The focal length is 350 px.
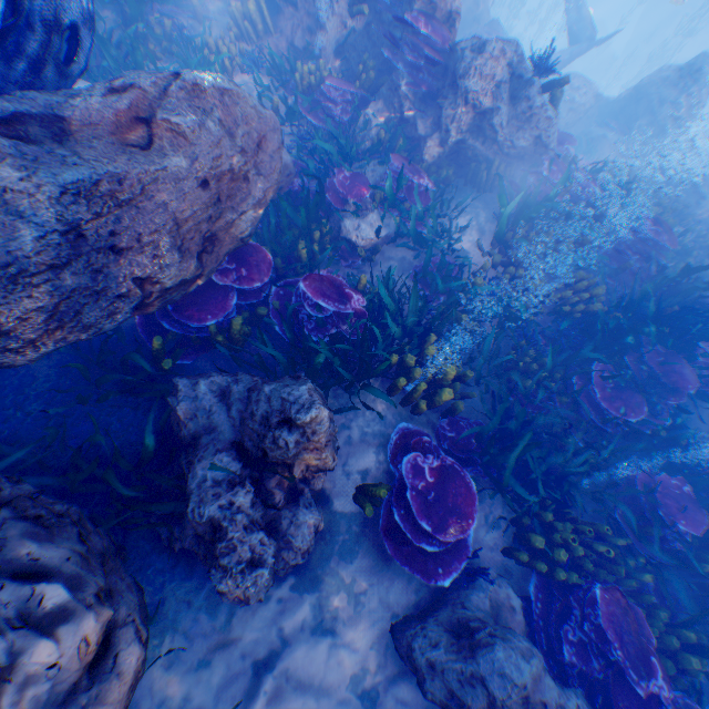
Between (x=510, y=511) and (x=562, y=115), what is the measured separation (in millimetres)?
15440

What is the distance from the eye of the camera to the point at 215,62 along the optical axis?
7652mm

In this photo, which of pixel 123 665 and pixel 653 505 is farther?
pixel 653 505

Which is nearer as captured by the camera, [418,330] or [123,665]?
[123,665]

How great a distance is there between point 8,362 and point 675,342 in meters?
10.5

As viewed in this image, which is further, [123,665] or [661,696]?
[661,696]

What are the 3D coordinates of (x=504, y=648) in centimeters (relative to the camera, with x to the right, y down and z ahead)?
(156, 306, 369)

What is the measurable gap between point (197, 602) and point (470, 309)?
580 cm

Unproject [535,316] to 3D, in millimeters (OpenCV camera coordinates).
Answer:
(3573, -754, 6992)

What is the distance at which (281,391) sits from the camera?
11.4ft

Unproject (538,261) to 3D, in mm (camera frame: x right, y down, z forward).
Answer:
(3626, -1818, 6969)

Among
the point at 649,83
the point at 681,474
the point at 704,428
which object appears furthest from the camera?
the point at 649,83

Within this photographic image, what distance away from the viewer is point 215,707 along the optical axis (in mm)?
3348

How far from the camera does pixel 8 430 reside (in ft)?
12.3

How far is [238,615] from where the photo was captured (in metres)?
3.69

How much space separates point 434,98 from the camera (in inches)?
299

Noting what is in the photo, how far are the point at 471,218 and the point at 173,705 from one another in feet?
27.4

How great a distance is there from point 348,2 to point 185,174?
22.3ft

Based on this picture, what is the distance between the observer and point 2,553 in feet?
6.67

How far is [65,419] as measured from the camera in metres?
3.98

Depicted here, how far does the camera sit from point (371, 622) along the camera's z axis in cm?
419

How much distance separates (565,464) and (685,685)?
10.0ft

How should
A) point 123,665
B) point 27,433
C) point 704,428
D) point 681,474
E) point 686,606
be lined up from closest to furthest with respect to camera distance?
1. point 123,665
2. point 27,433
3. point 686,606
4. point 681,474
5. point 704,428
